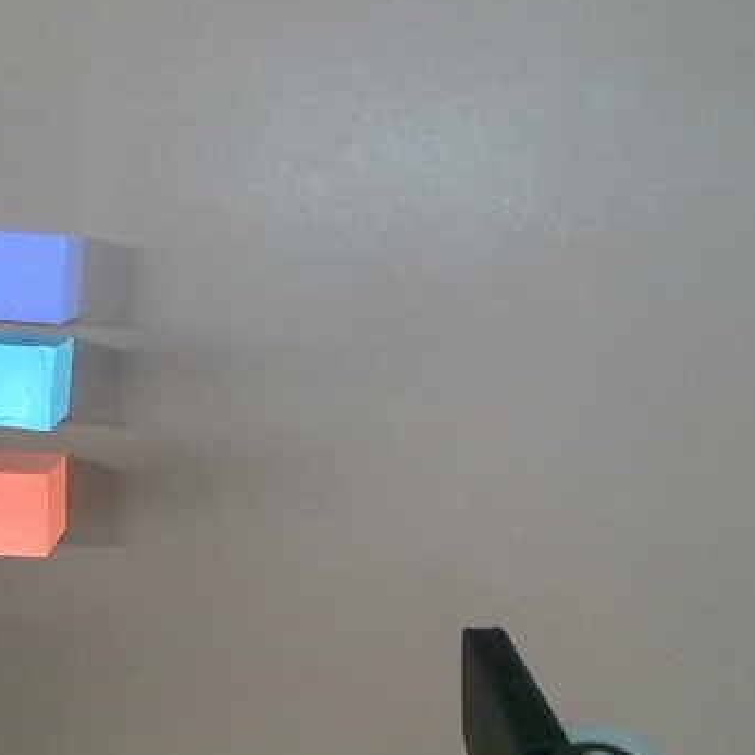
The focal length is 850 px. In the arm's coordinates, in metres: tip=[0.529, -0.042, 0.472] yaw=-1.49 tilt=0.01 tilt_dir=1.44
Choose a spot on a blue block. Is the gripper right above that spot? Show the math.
Blue block: at (16, 373)
Where the gripper would land: (259, 347)
Error right in the picture ≈ -0.164 m
Error up in the picture ≈ -0.008 m
Picture right, in the arm's axes = (cos(yaw), sin(yaw)) = (cos(-1.49), sin(-1.49)) = (0.081, -0.997)
Picture up, in the arm's axes = (-sin(yaw), cos(yaw)) = (0.997, 0.081)
Move = error right * picture right + error up * picture up = -0.164 * (0.081, -0.997) + (-0.008) * (0.997, 0.081) = (-0.021, 0.163) m
New position = tip + move = (0.529, -0.042) + (-0.021, 0.163) = (0.508, 0.121) m
Distance to move = sqrt((-0.021)^2 + 0.163^2) = 0.164 m
Lined up (within 0.02 m)? 0.164 >= 0.02, so no
